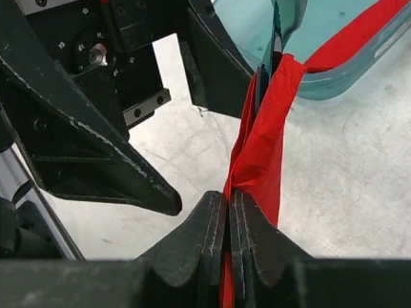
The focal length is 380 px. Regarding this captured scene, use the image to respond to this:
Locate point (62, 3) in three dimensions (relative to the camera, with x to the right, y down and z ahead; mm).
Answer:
(-73, -77, 194)

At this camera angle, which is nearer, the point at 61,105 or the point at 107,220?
the point at 61,105

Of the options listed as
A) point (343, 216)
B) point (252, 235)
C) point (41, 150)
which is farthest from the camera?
point (343, 216)

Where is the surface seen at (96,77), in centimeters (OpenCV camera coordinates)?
(-6.0, -4.2, 21.0)

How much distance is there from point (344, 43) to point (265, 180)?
432 mm

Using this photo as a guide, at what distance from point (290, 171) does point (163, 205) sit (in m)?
0.335

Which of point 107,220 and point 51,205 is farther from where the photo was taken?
point 51,205

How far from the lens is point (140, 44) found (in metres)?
0.226

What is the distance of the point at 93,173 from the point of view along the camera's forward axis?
0.185 metres

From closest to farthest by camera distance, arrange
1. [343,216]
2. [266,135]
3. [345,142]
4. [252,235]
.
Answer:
1. [252,235]
2. [266,135]
3. [343,216]
4. [345,142]

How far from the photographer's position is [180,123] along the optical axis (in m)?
0.577

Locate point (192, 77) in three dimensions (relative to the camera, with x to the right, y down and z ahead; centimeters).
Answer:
(-0.8, -5.0, 24.6)

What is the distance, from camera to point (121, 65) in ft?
0.775

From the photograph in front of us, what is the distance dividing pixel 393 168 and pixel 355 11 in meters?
0.265

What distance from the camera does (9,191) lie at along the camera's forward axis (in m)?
0.645

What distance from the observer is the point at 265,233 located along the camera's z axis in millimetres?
95

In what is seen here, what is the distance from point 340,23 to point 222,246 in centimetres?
54.2

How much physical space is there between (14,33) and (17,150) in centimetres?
58.5

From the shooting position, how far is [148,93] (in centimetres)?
25.5

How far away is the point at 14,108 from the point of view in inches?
6.87

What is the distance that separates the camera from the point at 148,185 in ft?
0.531

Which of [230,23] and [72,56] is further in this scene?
[230,23]
